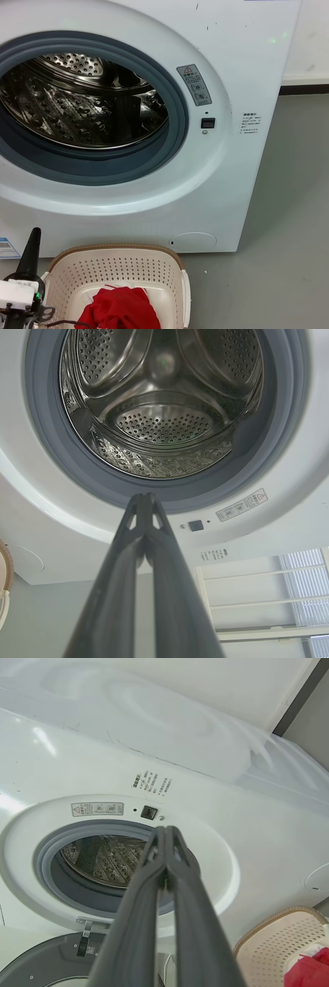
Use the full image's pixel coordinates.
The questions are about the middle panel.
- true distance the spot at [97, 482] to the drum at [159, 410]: 40.3 cm
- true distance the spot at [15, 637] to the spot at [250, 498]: 61.5 cm
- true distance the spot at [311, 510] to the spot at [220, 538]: 14.5 cm
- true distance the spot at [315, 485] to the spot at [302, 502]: 3.1 cm
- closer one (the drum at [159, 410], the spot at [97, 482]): The spot at [97, 482]
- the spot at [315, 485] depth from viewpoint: 32.4 cm
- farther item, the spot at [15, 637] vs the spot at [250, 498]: The spot at [15, 637]
